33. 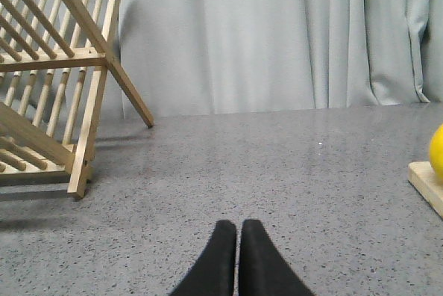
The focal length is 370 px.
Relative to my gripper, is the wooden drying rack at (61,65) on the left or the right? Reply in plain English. To reach the wooden drying rack at (61,65), the hand has to go left.
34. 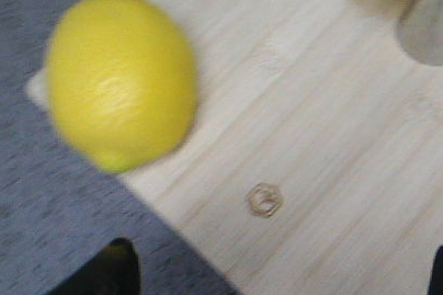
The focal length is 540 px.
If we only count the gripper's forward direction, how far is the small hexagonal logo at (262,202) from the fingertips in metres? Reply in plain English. The forward distance from the fingertips along the tool axis to the small hexagonal logo at (262,202) is 0.135 metres.
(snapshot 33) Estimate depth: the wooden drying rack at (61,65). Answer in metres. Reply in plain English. Relative to the camera, the wooden drying rack at (61,65) sits at a depth of 0.468 metres.
